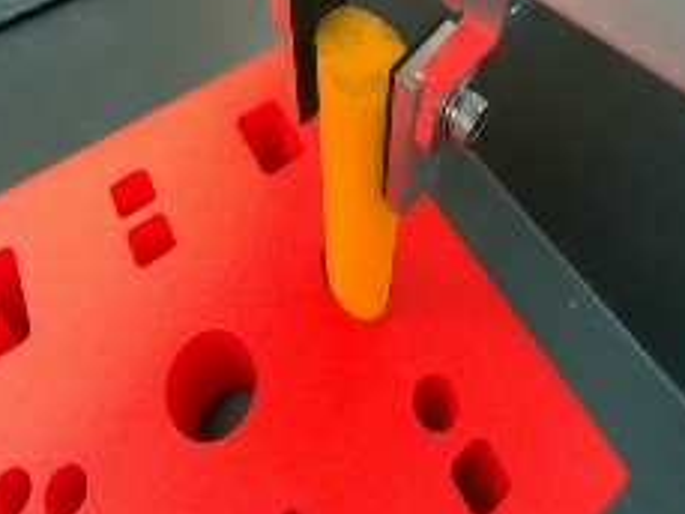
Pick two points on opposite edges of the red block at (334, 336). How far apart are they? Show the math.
True size ≈ 22.8 cm
Edge pixels: (1, 336), (527, 336)
Apparent size = 527 - 1 = 526 px
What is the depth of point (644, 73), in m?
0.215
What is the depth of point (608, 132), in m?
0.233
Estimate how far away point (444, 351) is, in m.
0.189
